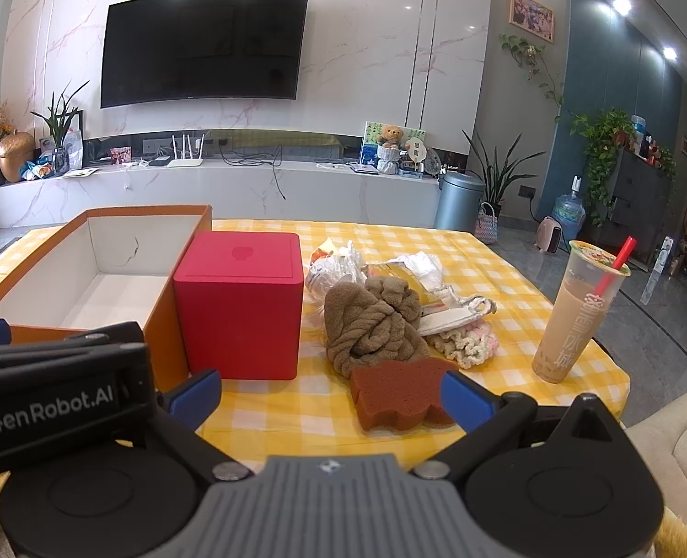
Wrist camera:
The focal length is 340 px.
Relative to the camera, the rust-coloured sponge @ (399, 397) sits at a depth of 28.6 centimetres.
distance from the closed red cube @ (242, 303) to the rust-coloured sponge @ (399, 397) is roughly 15.8 centimetres
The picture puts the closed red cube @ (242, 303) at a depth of 27.3 centimetres.
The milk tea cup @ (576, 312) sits 31.2 centimetres from the camera.
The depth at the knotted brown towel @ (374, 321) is 34.0 centimetres.
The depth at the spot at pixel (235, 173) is 160.5 centimetres.
